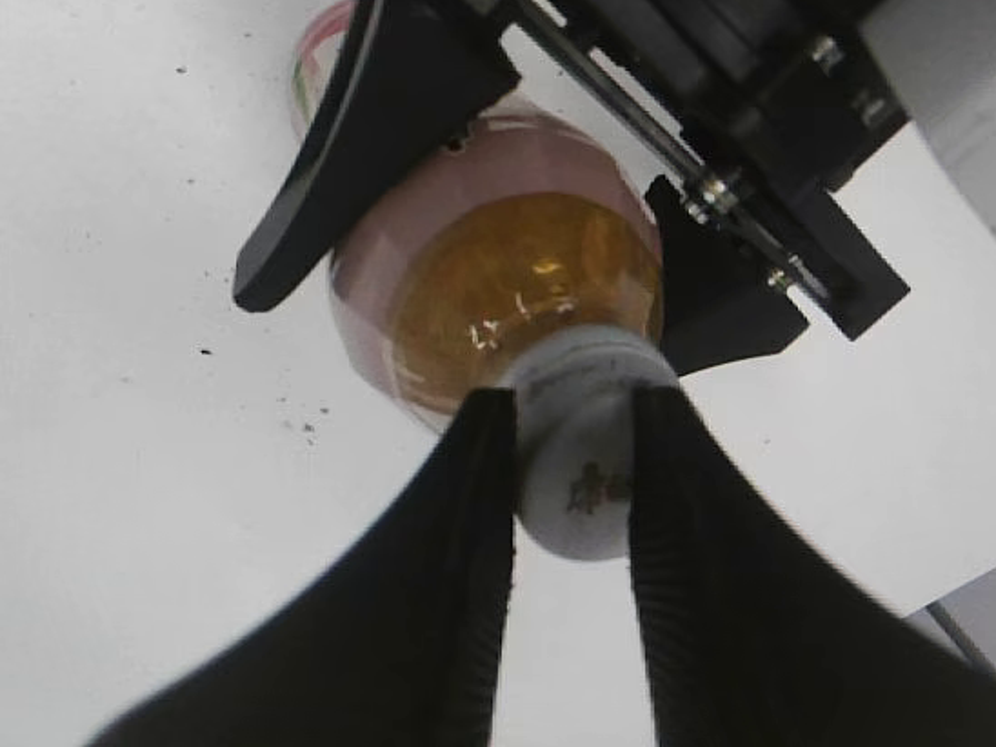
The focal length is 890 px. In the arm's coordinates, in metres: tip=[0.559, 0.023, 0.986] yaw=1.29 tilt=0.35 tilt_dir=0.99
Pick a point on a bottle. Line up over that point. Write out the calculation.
Bottle: at (493, 264)
Spot straight below the gripper: (577, 463)
Error right in the image ≈ -0.005 m
Error up in the image ≈ 0.019 m
Image right, in the arm's axes = (cos(yaw), sin(yaw)) = (cos(1.29), sin(1.29)) = (0.277, 0.961)
Image up, in the arm's axes = (-sin(yaw), cos(yaw)) = (-0.961, 0.277)
Move = error right × image right + error up × image up = -0.005 × (0.277, 0.961) + 0.019 × (-0.961, 0.277) = (-0.020, 0.000) m
Target = tip + move = (0.559, 0.023) + (-0.020, 0.000) = (0.539, 0.023) m
Length of the move = √((-0.020)² + 0.000²) = 0.02000 m
Lined up already (within 0.02 m)? 0.02000 ≥ 0.02, so no
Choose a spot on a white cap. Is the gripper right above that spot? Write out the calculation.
White cap: at (578, 477)
Spot straight below the gripper: (577, 463)
Error right in the image ≈ -0.003 m
Error up in the image ≈ 0.006 m
Image right, in the arm's axes = (cos(yaw), sin(yaw)) = (cos(1.29), sin(1.29)) = (0.277, 0.961)
Image up, in the arm's axes = (-sin(yaw), cos(yaw)) = (-0.961, 0.277)
Move = error right × image right + error up × image up = -0.003 × (0.277, 0.961) + 0.006 × (-0.961, 0.277) = (-0.007, -0.001) m
Target = tip + move = (0.559, 0.023) + (-0.007, -0.001) = (0.552, 0.022) m
Length of the move = √((-0.007)² + (-0.001)²) = 0.007 m
Lined up (within 0.02 m)? 0.007 < 0.02, so yes
